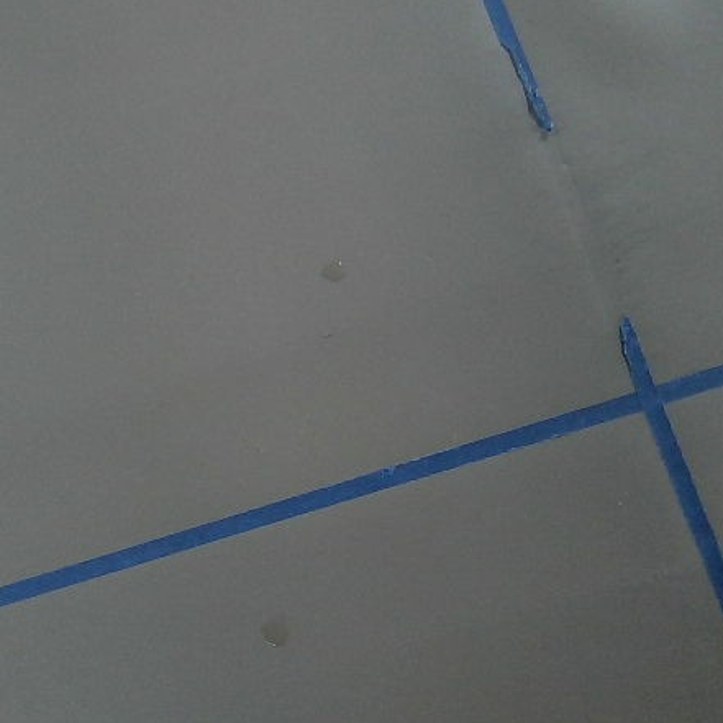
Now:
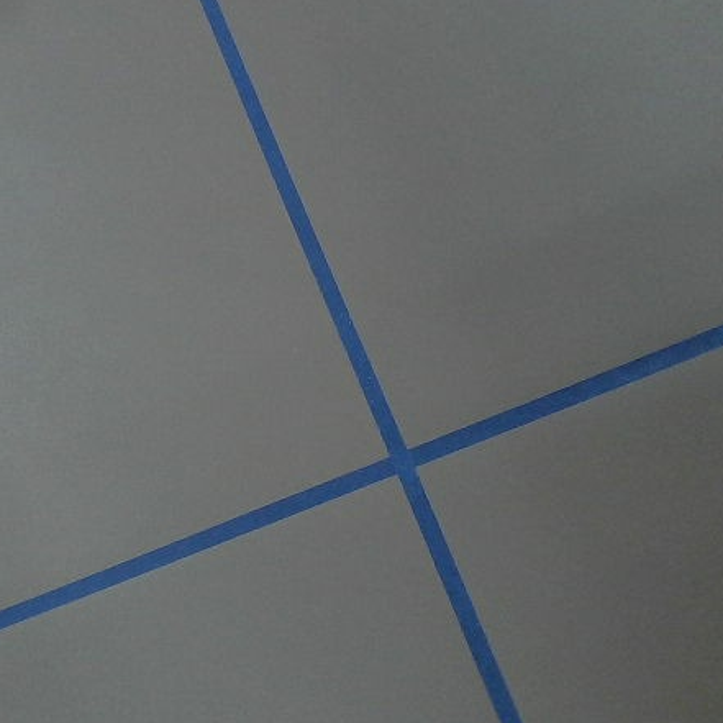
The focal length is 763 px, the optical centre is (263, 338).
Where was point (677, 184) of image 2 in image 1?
[202, 376]
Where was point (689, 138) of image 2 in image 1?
[219, 333]
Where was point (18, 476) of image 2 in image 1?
out of view
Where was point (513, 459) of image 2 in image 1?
[16, 631]
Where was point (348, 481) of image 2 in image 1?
out of view
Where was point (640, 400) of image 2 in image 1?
[135, 585]
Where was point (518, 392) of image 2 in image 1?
[31, 564]
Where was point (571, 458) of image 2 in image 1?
[67, 635]
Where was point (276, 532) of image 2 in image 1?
out of view
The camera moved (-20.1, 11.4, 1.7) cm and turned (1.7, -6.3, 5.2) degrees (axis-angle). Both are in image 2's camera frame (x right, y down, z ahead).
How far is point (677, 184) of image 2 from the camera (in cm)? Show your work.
In image 1: (202, 376)
Lens distortion: small
Corrected for the turn = (202, 376) rotated by (-1.7, 6.3, -5.2) degrees = (291, 400)
Disparity in x = 291 - 677 = -386 px
Pixels from centre = 291 - 263 = 28 px
Depth = (focal length · move right - pixels from centre · move ahead) / disparity = (763 · (-20.1) - 28 · 1.7) / (-386) = (-15336.3 - 47.6) / (-386) = -15383.9 / (-386) = 39.9 cm
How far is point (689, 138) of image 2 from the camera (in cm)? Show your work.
In image 1: (219, 333)
Lens distortion: small
Corrected for the turn = (219, 333) rotated by (-1.7, 6.3, -5.2) degrees = (304, 356)
Disparity in x = 304 - 689 = -385 px
Pixels from centre = 304 - 263 = 41 px
Depth = (focal length · move right - pixels from centre · move ahead) / disparity = (763 · (-20.1) - 41 · 1.7) / (-385) = (-15336.3 - 69.7) / (-385) = -15406 / (-385) = 40.0 cm
